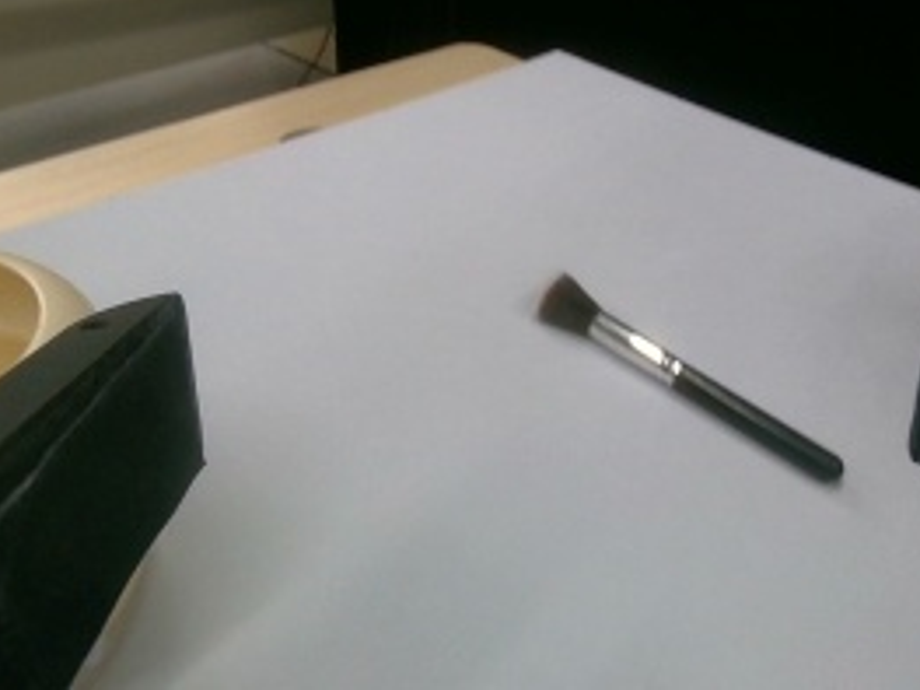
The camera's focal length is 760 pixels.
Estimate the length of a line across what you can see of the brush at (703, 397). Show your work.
Physical span ≈ 14.1 cm
Edge pixels: (547, 291), (828, 482)
Span in pixels = √((828 − 547)² + (482 − 291)²) = 340 px
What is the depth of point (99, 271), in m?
0.362
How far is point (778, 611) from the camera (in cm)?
25.0
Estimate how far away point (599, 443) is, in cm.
30.3
